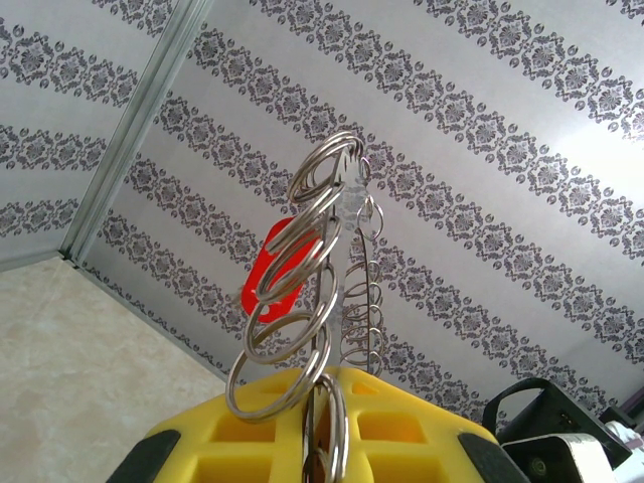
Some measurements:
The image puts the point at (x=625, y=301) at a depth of 64 cm.
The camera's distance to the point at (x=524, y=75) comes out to 61 cm.
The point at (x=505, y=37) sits 60 cm from the camera.
